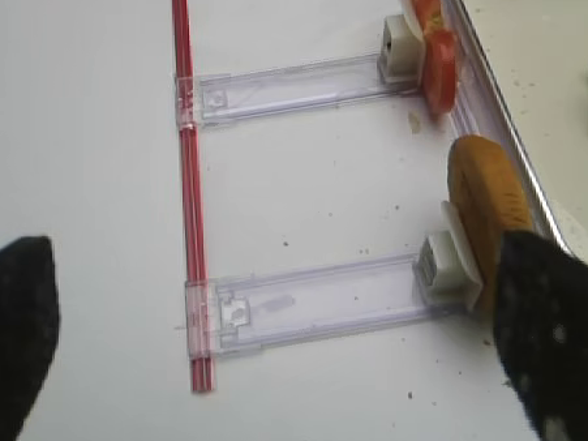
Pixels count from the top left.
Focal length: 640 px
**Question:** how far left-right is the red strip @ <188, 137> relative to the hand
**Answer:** 50mm to the left.

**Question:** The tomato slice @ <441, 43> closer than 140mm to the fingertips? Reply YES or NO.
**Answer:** NO.

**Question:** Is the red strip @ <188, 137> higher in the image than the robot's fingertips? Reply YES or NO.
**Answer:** YES.

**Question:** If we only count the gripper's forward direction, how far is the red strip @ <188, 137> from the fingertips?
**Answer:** 264mm.

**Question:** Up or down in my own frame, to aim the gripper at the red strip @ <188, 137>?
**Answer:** Down.

